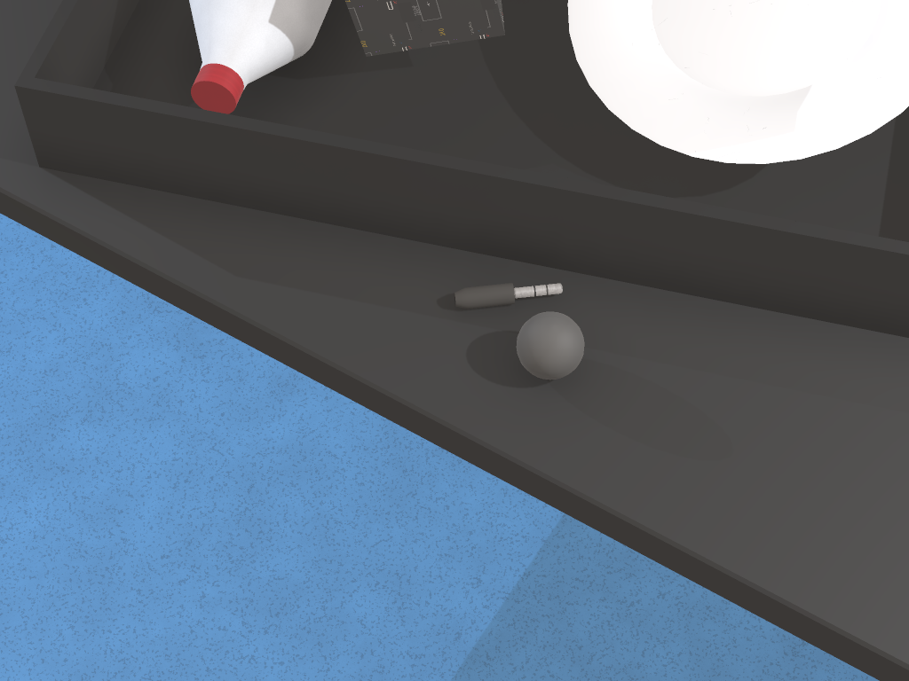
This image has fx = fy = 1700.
Comparing the plug at pixel (500, 294) and pixel (162, 331), the smaller distance from the camera belongs to the plug at pixel (500, 294).
Comparing the ball at pixel (550, 345) and pixel (92, 35), the smaller distance from the camera belongs to the ball at pixel (550, 345).
Going straight from pixel (762, 176) to the ball at pixel (550, 345) covers 8.4 inches.
